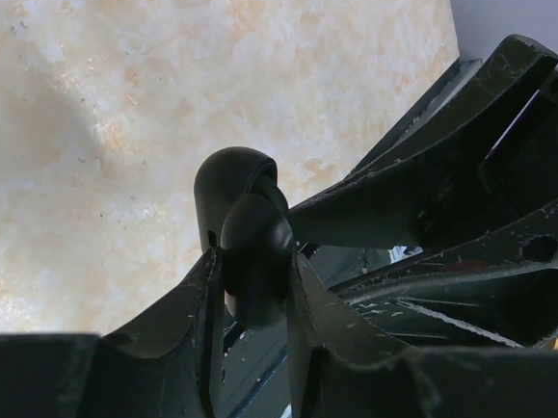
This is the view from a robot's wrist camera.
The estimated depth of pixel (63, 347) from the camera is 3.3 centimeters.
A straight line from the charging case @ (229, 185) to pixel (257, 54) would be 28.0 centimeters long.
A string stretched from pixel (116, 100) to pixel (63, 347) would measure 28.9 centimeters.
Weighing pixel (417, 29) against the charging case @ (229, 185) for camera distance, the nearer is the charging case @ (229, 185).
